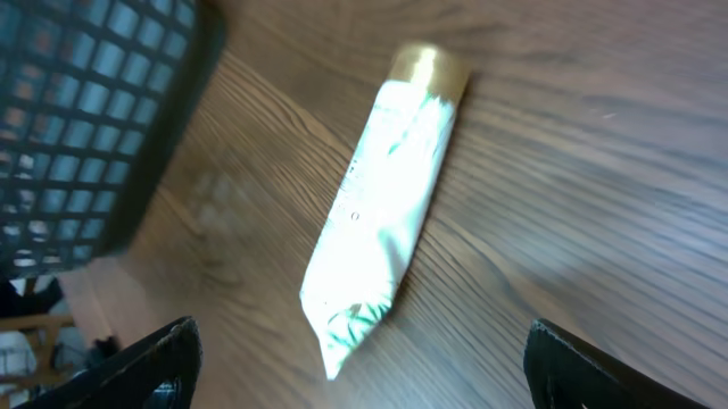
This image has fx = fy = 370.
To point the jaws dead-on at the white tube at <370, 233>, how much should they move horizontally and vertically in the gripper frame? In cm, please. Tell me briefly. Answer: Move 0.5 cm to the right and 4.0 cm down.
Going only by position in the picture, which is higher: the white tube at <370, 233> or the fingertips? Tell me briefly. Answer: In the picture, the white tube at <370, 233> appears higher than the fingertips.
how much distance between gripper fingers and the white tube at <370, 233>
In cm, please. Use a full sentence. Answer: Measured from the fingertips, the white tube at <370, 233> is 13.4 cm away.
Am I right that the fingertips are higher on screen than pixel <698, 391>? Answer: Yes.
